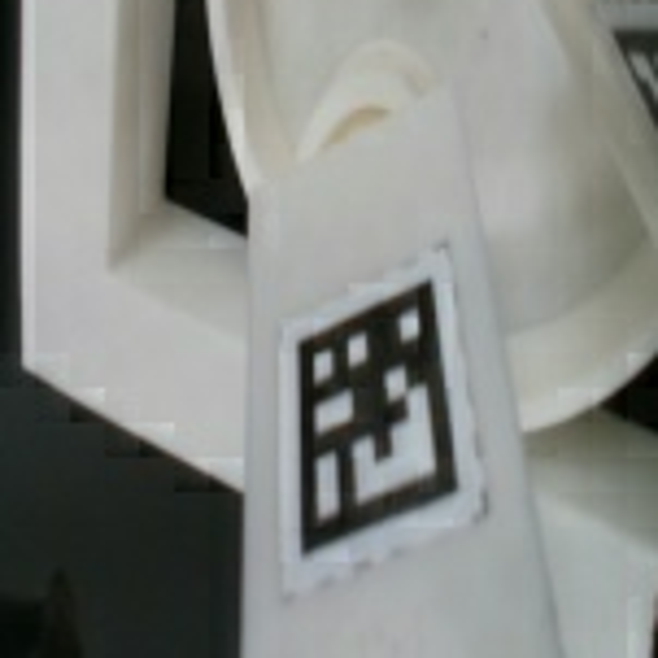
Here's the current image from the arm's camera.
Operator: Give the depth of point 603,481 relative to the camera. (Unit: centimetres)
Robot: 14.3
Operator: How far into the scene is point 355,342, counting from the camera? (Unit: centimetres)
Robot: 9.4
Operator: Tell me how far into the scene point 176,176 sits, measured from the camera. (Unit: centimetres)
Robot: 17.0
